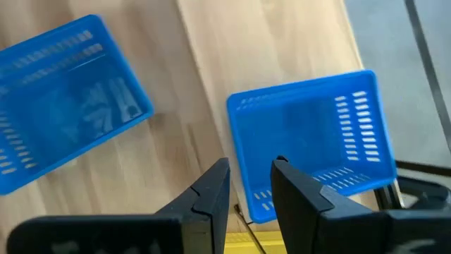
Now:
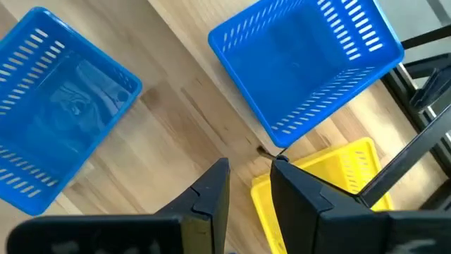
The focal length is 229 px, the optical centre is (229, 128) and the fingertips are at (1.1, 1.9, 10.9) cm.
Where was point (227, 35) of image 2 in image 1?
[245, 100]
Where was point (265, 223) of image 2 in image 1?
out of view
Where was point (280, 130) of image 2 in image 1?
[260, 202]
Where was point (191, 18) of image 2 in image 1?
[221, 73]
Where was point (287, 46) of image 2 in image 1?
[294, 125]
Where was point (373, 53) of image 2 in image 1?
[369, 163]
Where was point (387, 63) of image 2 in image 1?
[381, 178]
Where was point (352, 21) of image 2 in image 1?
[359, 128]
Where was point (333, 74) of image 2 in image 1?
[328, 166]
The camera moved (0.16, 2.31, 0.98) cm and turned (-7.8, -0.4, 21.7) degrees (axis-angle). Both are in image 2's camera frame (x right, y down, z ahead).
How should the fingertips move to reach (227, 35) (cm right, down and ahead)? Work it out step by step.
In image 1: (245, 100)
Lens distortion: small
With the camera's turn undone = (245, 100) rotated by (7.8, 0.4, -21.7) degrees = (229, 64)
Parallax in y = 64 - 35 = 29 px
Pixels from centre = 64 - 128 = -64 px
Depth = (focal length * move down - pixels from centre * move ahead) / parallax = (229 * 2.31 - (-64) * 0.98) / 29 = (528.99 - (-62.72)) / 29 = 591.71 / 29 = 20.4 cm
Right of the camera = (x - centre x) * depth / focal length = (227 - 229) * 20.4 / 229 = -0.2 cm
Down from the camera = (y - centre y) * depth / focal length = (35 - 128) * 20.4 / 229 = -8.3 cm
From the fingertips = (right, down, depth) - fingertips = (-0.2, -8.3, 20.4) - (1.1, 1.9, 10.9) = (-1.3, -10.2, 9.5) cm
Would closing now pinch that exact spot? no
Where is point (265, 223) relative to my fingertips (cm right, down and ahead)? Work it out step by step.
In image 1: out of view, so can't triangulate
Depth by eye: about 24.9 cm
Right of the camera = (x - centre x) * depth / focal length = (265 - 229) * 24.9 / 229 = 3.9 cm
Down from the camera = (y - centre y) * depth / focal length = (223 - 128) * 24.9 / 229 = 10.3 cm
From the fingertips = (right, down, depth) - fingertips = (3.9, 10.3, 24.9) - (1.1, 1.9, 10.9) = (2.8, 8.4, 14.0) cm
Would closing now pinch that exact spot? no
